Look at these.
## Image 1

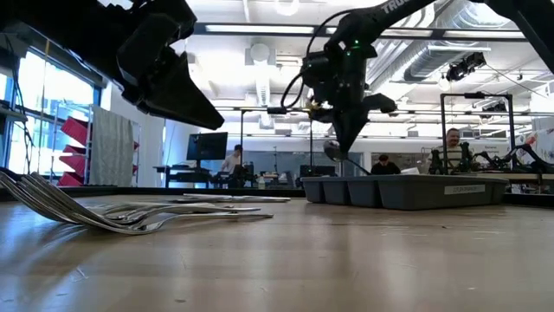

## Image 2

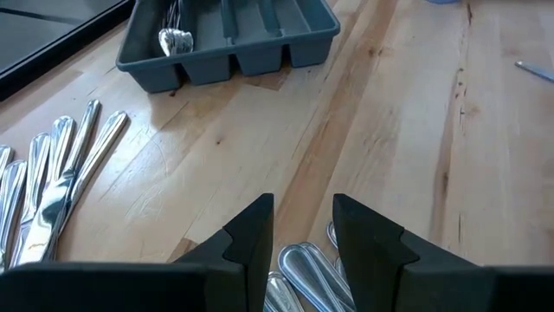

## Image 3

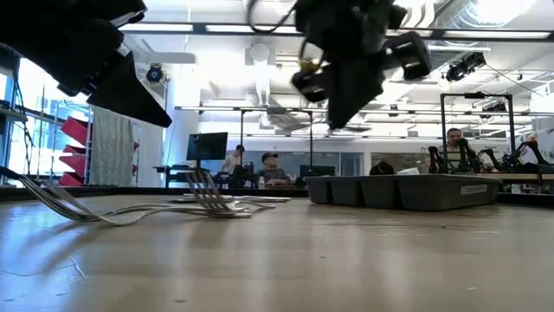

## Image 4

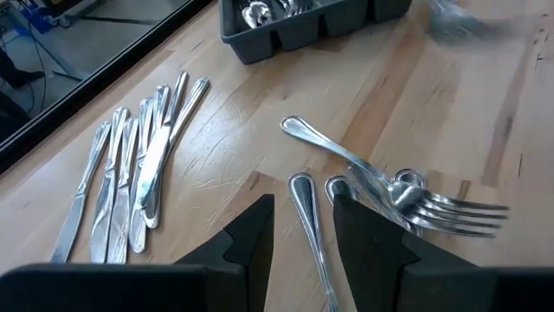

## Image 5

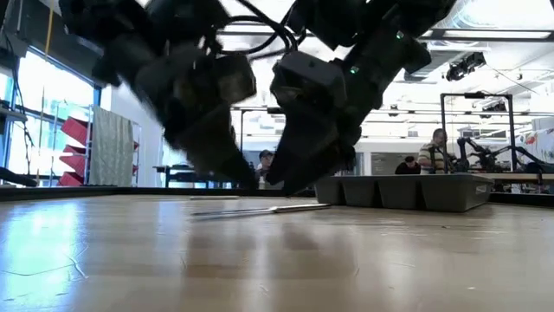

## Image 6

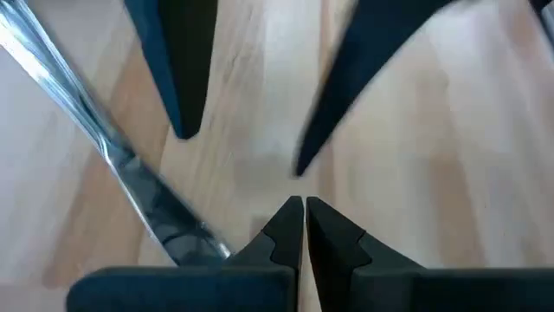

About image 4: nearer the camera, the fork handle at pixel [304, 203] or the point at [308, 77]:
The fork handle at pixel [304, 203].
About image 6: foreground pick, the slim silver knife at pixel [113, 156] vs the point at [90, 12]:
The slim silver knife at pixel [113, 156].
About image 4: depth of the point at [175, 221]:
23.8 centimeters.
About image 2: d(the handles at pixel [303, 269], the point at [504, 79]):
29.0 centimeters.
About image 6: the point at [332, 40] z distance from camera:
20.2 centimeters.
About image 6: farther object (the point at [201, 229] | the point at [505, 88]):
The point at [505, 88].
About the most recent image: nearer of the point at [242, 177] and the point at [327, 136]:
The point at [327, 136].
